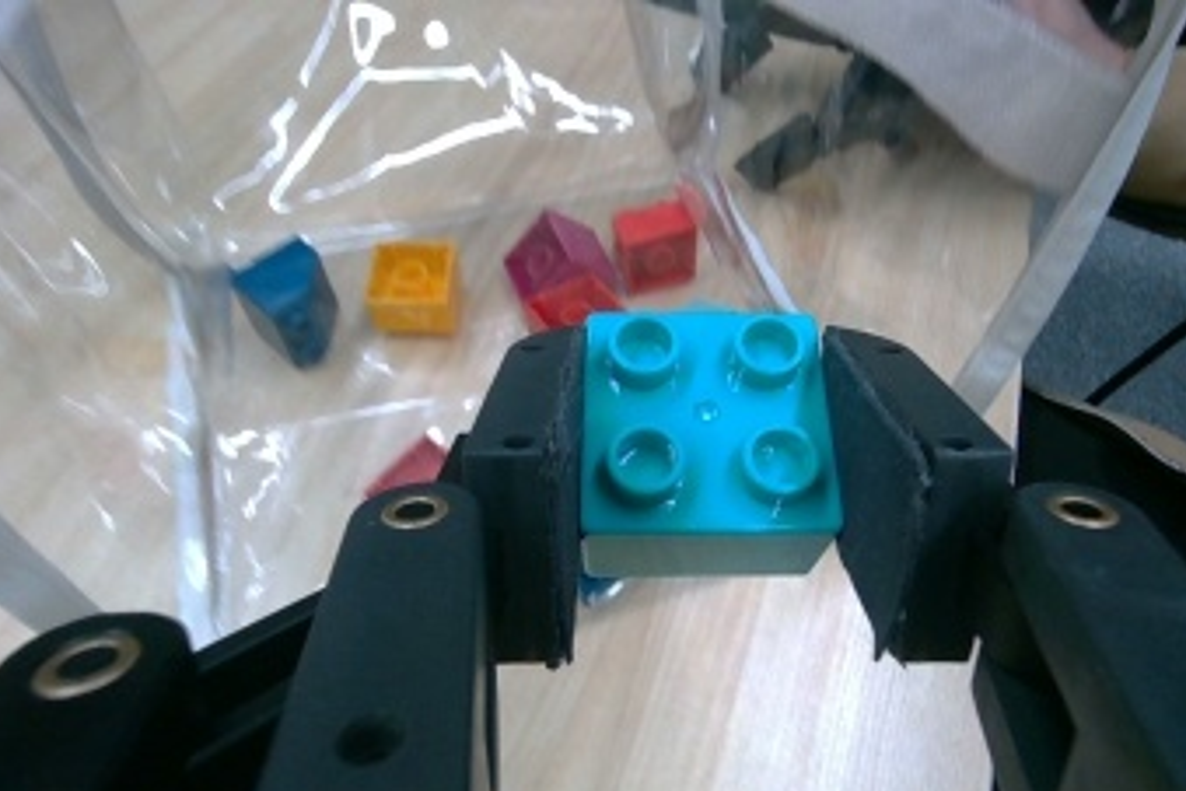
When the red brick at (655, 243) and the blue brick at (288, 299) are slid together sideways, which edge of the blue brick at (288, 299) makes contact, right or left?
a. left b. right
b.
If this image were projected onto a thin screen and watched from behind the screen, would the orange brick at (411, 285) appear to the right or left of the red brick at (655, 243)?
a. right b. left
a.
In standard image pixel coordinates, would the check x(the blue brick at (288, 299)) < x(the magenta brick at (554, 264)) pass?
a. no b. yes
b.
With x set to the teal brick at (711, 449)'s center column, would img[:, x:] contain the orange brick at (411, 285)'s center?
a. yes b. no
b.
